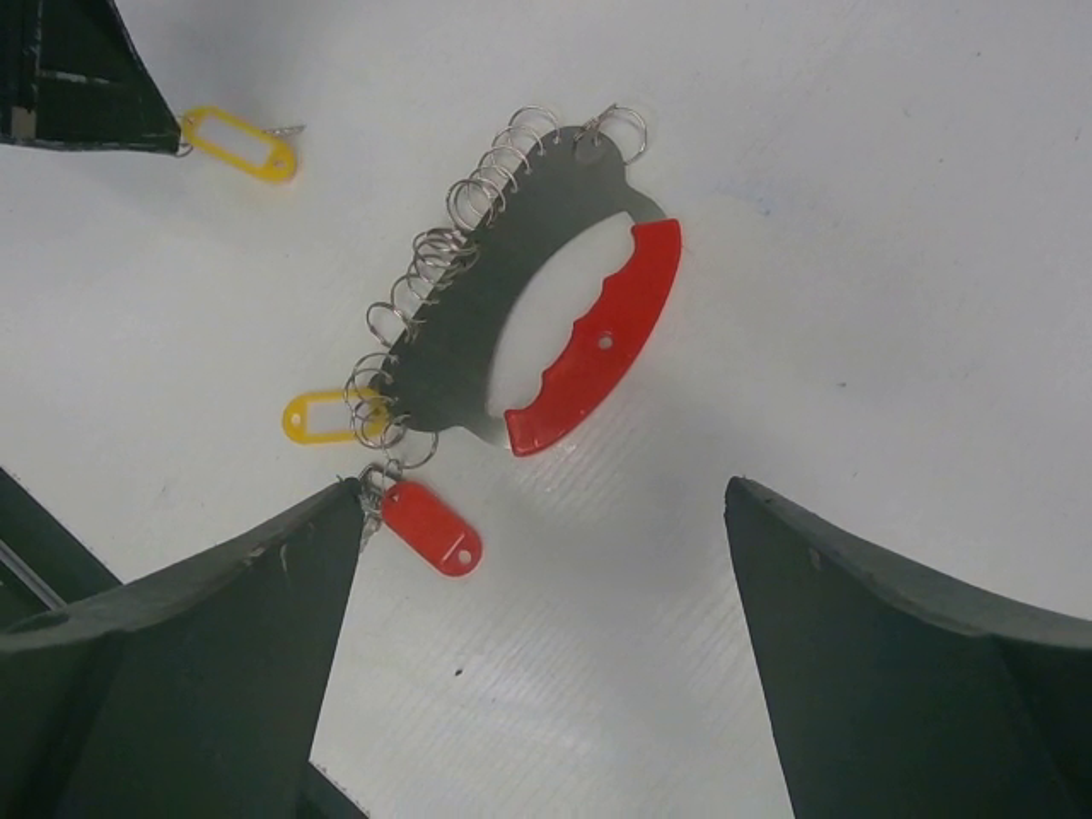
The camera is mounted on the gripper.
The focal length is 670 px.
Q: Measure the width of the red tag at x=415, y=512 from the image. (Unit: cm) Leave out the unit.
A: 2.2
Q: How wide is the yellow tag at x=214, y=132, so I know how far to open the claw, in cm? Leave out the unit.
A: 2.0
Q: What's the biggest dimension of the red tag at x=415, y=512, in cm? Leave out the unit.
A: 4.8
